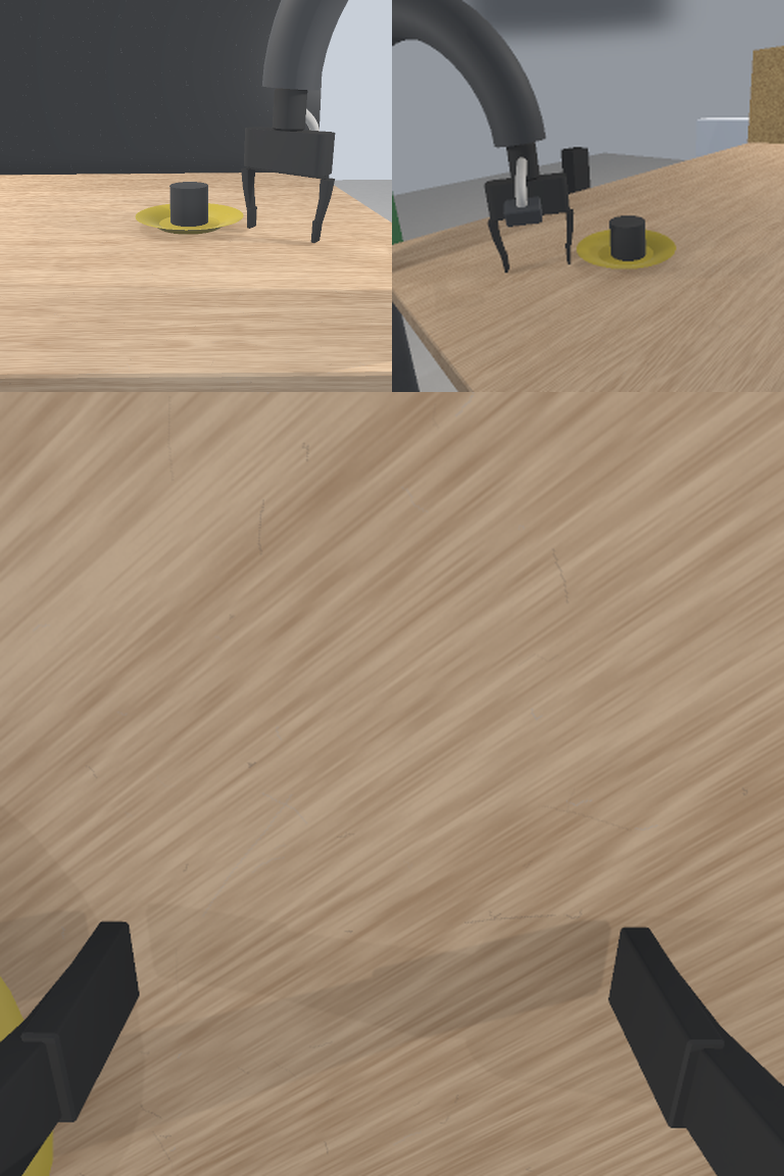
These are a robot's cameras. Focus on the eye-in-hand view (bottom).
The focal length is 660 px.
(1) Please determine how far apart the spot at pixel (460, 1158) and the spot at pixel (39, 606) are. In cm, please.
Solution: 15cm.
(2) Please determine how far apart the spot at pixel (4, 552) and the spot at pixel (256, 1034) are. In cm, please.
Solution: 11cm.
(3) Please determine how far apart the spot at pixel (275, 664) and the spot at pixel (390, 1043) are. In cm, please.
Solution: 9cm.
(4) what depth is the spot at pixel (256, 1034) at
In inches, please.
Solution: 6in.
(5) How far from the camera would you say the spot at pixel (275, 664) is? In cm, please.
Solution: 11cm.
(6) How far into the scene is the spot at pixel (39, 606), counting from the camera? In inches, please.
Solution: 4in.
